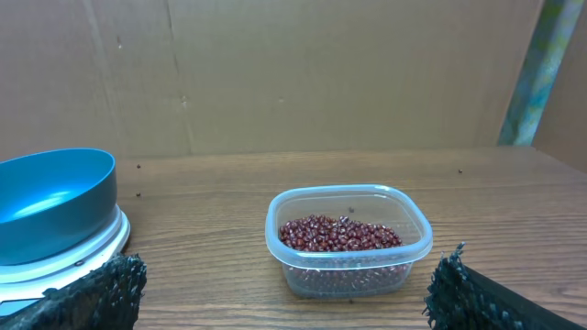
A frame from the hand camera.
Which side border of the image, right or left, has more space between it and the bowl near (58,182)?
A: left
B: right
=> B: right
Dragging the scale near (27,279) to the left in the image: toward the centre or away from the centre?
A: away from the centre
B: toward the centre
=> A: away from the centre
